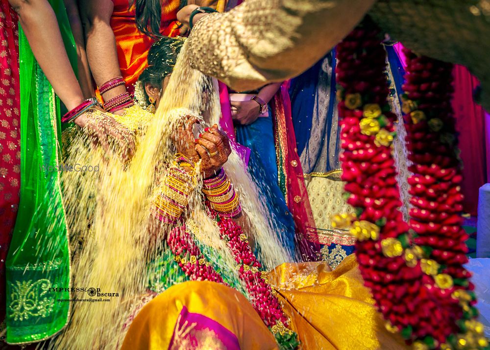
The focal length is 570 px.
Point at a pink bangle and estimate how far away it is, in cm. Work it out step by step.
Position in the image: (79, 110)
Edges: (61, 121), (96, 99)
Size in the image = sqrt((96 - 61)**2 + (121 - 99)**2) = 41 px
Real size ~ 7.7 cm
Distance from the camera = focal length * real size / size in the image = 570 * 7.7 / 41 = 107.0 cm
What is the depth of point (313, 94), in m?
1.49
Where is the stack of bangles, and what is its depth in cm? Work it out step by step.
Position in the image: (175, 190)
Edges: (164, 222), (186, 158)
Size in the image = sqrt((186 - 164)**2 + (222 - 158)**2) = 68 px
Real size ~ 10.9 cm
Distance from the camera = focal length * real size / size in the image = 570 * 10.9 / 68 = 91.4 cm
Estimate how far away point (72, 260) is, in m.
1.01
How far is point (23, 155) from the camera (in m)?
1.00
